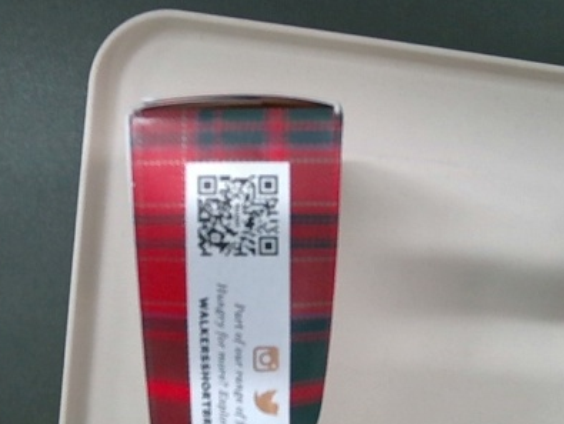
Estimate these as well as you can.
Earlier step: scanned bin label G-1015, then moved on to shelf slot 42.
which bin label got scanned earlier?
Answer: G-1015
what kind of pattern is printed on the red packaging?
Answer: It has a tartan plaid pattern with dark green and blue bands.
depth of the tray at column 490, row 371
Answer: Approximately 26.8 centimeters.
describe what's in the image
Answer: A red tartan Walkers shortbread box with a QR code on a white label lies on a pale tray over a dark surface.
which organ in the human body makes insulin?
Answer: The pancreas
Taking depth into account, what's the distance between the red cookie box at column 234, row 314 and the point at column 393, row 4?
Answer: Around 19.8 centimeters, point to point.
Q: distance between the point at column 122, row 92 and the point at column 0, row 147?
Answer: Best guess: 6.1 centimeters.
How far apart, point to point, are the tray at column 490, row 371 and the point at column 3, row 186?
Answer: Best guess: 24.7 centimeters.
